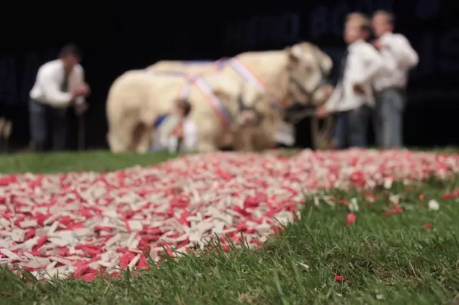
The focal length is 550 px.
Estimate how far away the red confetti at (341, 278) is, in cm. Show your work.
Endpoints: (334, 277), (348, 279)
Actual size ≈ 3.8 cm
Size in pixels = √((348 − 334)² + (279 − 277)²) = 14 px
Depth = focal length × actual size / size in pixels = 550 × 3.8 / 14 = 149.3 cm
